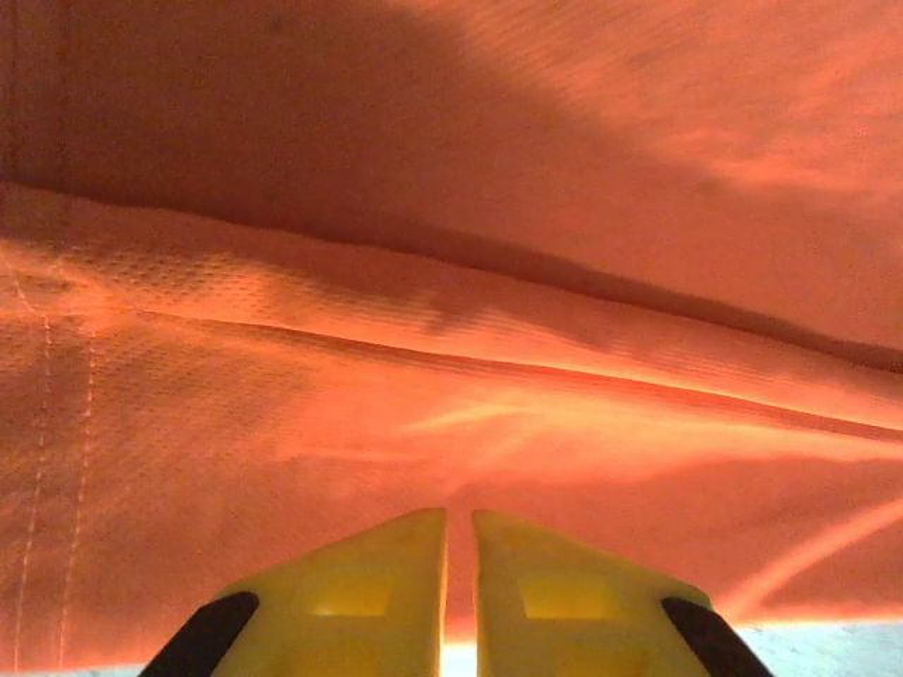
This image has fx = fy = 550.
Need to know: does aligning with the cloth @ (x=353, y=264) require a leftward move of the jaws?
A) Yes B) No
A
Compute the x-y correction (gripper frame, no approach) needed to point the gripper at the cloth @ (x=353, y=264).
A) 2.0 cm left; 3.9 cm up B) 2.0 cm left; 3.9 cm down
A
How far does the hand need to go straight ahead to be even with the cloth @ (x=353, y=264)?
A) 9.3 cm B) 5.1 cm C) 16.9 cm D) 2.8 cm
D
